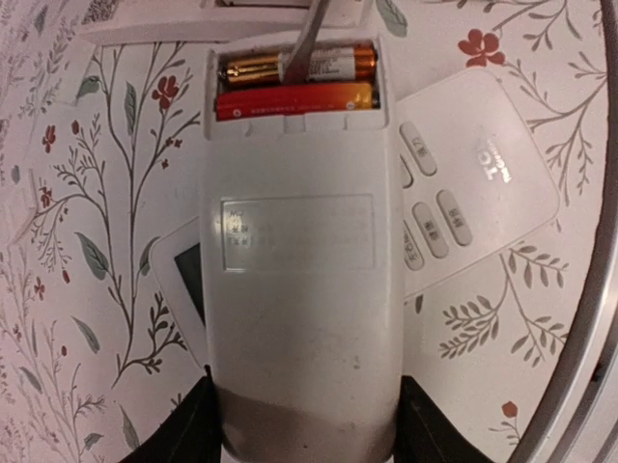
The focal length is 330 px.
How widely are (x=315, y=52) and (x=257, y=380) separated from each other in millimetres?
90

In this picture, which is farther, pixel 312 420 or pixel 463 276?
pixel 463 276

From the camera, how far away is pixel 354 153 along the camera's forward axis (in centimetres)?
7.6

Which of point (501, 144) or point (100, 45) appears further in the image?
point (100, 45)

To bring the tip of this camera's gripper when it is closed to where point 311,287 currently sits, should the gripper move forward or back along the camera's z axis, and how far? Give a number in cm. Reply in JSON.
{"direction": "back", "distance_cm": 1.7}

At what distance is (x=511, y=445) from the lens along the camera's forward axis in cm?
9.6

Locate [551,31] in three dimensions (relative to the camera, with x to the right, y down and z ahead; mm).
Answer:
(98, -78, 90)

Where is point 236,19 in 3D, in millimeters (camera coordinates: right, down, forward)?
(-25, -74, 100)

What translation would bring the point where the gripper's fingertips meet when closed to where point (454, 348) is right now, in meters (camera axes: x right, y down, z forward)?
(0.052, -0.009, 0.009)

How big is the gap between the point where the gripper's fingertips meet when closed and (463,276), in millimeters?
64

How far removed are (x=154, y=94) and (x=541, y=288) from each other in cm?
17.7

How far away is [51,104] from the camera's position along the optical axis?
0.153 metres

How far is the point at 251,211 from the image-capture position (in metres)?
0.079

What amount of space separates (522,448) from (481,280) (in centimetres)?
7.9

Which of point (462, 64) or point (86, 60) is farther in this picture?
point (86, 60)

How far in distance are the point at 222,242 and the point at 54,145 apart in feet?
0.510

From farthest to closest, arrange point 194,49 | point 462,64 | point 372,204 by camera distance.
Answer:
point 194,49 > point 462,64 > point 372,204

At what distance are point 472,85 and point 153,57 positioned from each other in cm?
13.8

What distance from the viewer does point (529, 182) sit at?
0.270ft

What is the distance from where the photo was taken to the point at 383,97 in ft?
0.253

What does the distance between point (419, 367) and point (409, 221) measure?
0.182 feet

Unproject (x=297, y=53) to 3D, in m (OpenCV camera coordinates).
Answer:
(-0.002, -0.047, 0.081)

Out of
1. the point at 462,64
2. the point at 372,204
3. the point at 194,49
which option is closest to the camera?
the point at 372,204

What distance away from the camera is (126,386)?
0.140 metres

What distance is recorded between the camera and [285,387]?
7.8 centimetres

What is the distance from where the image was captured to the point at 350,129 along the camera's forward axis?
0.251 feet

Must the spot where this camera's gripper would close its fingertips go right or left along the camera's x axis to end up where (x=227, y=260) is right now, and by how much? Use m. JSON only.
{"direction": "left", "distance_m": 0.020}
